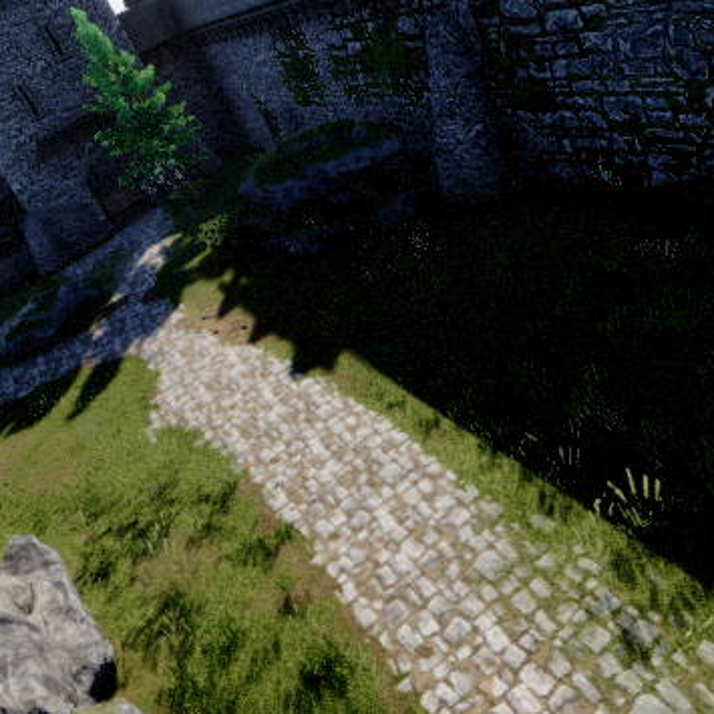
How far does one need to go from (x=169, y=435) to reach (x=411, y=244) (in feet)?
30.7

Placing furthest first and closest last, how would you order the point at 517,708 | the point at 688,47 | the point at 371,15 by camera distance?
the point at 371,15 → the point at 688,47 → the point at 517,708

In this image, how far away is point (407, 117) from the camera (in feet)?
77.6

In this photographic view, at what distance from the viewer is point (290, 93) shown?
3042cm

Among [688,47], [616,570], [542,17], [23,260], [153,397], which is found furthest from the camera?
[23,260]

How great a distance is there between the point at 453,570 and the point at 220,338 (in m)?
11.6

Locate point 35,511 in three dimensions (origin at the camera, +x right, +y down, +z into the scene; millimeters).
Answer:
(-8052, 3789, 15814)

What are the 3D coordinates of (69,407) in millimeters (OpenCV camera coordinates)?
(-9460, 1605, 20436)

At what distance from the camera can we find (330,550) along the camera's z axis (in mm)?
12425

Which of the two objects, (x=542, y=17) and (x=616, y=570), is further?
(x=542, y=17)

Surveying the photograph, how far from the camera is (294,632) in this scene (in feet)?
37.1

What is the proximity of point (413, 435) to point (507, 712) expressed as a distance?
17.9 feet

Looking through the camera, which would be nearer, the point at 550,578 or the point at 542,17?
the point at 550,578

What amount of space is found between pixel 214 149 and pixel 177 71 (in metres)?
5.47

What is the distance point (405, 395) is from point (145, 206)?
27.3m

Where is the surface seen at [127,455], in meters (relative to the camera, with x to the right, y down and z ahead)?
(-5.98, 2.48, 16.52)

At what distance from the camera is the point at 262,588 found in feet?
39.9

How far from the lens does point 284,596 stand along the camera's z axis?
470 inches

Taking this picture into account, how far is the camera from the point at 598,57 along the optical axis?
15.5 metres

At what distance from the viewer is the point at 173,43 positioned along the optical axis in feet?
118

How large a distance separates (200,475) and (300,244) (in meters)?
9.92

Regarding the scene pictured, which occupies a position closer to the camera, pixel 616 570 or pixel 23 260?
pixel 616 570

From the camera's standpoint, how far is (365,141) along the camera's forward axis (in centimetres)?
2185
